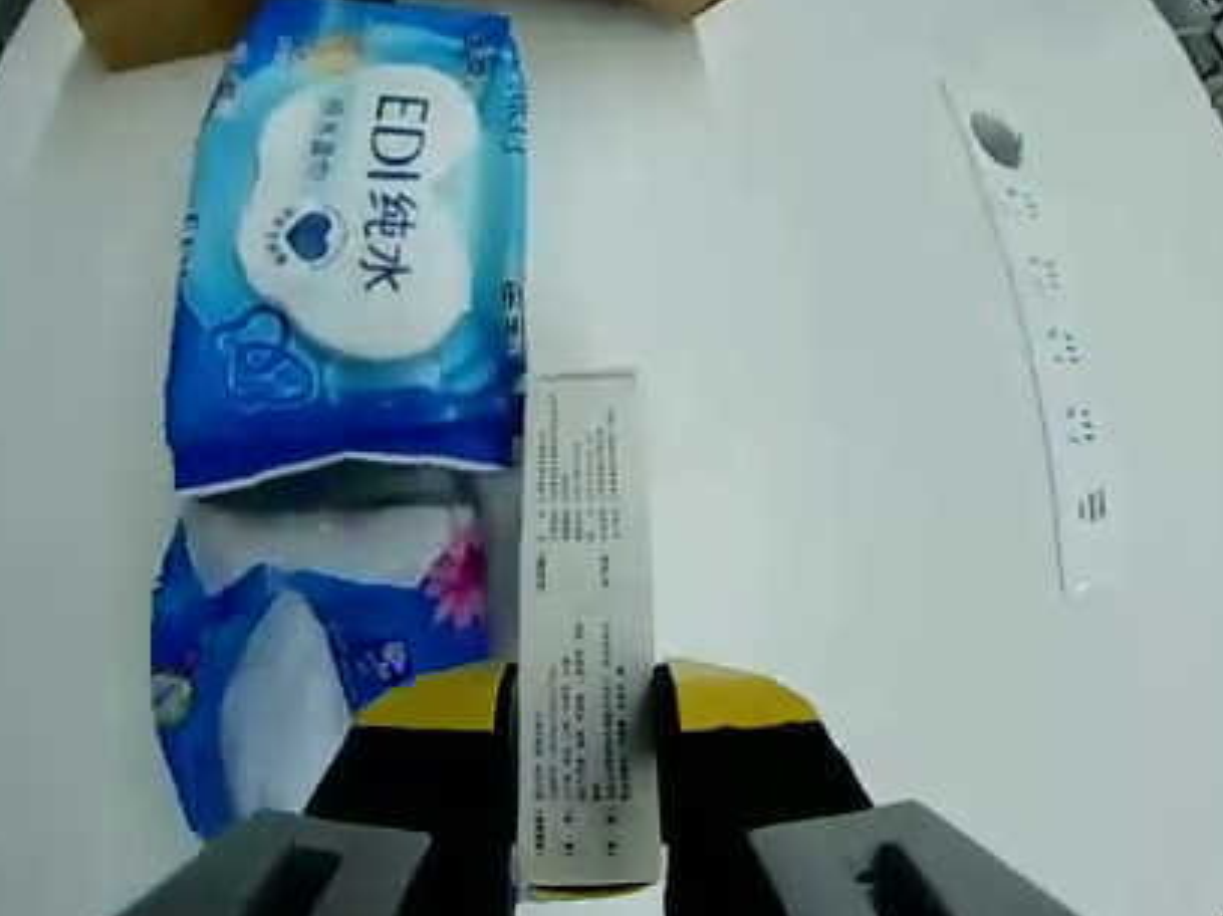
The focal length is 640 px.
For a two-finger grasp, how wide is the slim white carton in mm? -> 26 mm.
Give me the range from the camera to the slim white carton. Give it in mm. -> 120 mm.
